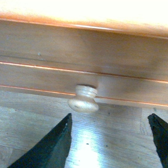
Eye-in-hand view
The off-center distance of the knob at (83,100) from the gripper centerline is 0.7 inches left.
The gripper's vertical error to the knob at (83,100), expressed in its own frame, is 0.3 inches up.
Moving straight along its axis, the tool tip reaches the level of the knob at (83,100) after 0.4 inches.
